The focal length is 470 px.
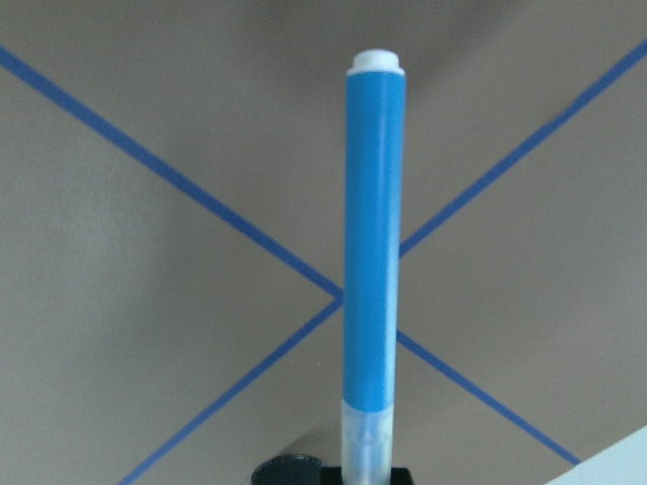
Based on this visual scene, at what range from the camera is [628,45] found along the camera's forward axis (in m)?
0.296

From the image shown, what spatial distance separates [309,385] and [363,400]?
31.1 centimetres

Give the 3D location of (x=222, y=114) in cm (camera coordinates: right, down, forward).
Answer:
(-6.2, -7.8, 28.8)

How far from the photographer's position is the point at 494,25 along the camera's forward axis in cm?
28.4

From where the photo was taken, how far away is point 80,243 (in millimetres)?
322

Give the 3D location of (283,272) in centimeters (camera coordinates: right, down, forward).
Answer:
(-3.1, 2.4, 35.9)

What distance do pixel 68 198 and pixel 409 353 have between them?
0.949 ft

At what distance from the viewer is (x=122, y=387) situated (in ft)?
1.302

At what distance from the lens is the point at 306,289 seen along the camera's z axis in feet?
1.209

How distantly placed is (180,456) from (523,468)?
0.365 m

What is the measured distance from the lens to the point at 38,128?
280 mm

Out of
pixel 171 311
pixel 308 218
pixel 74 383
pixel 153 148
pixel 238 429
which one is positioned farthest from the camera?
pixel 238 429

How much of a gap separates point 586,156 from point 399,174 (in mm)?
285

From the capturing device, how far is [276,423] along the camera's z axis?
44.1 cm

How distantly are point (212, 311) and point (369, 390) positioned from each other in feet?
0.854

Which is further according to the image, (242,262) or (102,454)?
(102,454)

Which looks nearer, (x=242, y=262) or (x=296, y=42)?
(x=296, y=42)

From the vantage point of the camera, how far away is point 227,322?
37.2cm

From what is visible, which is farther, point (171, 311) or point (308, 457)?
point (308, 457)

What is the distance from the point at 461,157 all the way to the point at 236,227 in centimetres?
16.7

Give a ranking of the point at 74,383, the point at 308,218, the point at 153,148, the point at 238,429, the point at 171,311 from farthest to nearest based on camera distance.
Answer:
the point at 238,429 → the point at 74,383 → the point at 171,311 → the point at 308,218 → the point at 153,148

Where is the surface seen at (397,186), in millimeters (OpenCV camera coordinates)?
(19, -14, 117)

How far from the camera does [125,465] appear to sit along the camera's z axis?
45.1 centimetres
